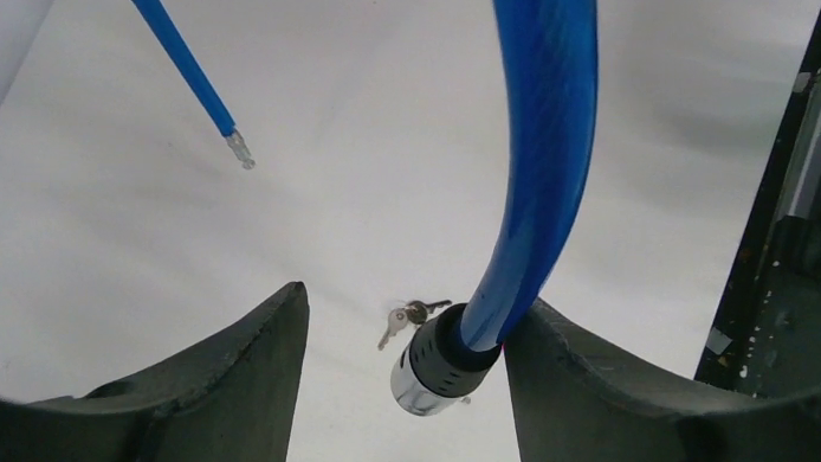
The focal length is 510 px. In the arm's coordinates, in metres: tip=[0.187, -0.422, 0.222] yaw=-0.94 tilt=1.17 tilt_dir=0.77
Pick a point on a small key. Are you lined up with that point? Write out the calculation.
Small key: pixel (396, 318)
Going straight down, the gripper lands at: (500, 334)
Offset right in the image ≈ -0.072 m
Offset up in the image ≈ 0.013 m
Image right, in the arm's axes = (cos(yaw), sin(yaw)) = (cos(-0.94), sin(-0.94)) = (0.590, -0.808)
Image up, in the arm's axes = (-sin(yaw), cos(yaw)) = (0.808, 0.590)
Move = offset right × image right + offset up × image up = -0.072 × (0.590, -0.808) + 0.013 × (0.808, 0.590) = (-0.032, 0.066) m
Goal = tip + move = (0.187, -0.422) + (-0.032, 0.066) = (0.155, -0.356) m
Length of the move = √((-0.032)² + 0.066²) = 0.073 m
Lined up (within 0.02 m)? 0.073 ≥ 0.02, so no
